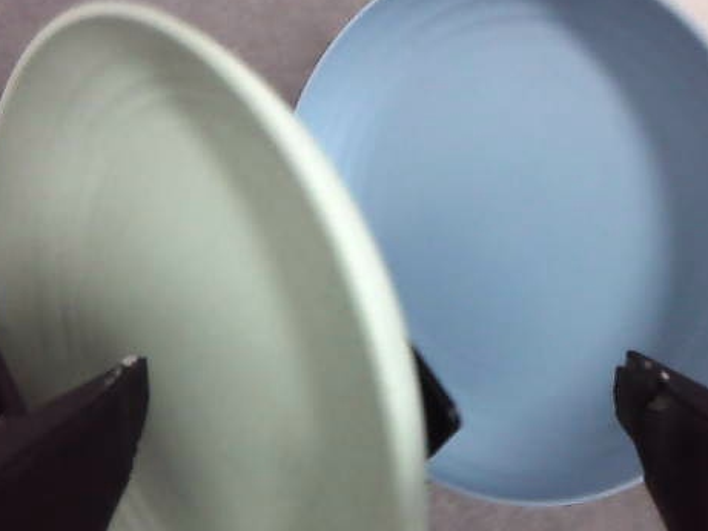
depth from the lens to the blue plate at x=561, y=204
25.9 cm
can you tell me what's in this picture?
a gripper is holding a tilted pale green plate, with a blue plate lying behind it on a greyish surface.
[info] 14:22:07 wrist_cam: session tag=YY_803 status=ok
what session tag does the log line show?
the session tag is YY_803.
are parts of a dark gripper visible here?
yes, near the bottom
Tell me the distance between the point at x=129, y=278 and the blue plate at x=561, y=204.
15.5 cm
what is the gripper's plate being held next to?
a blue plate
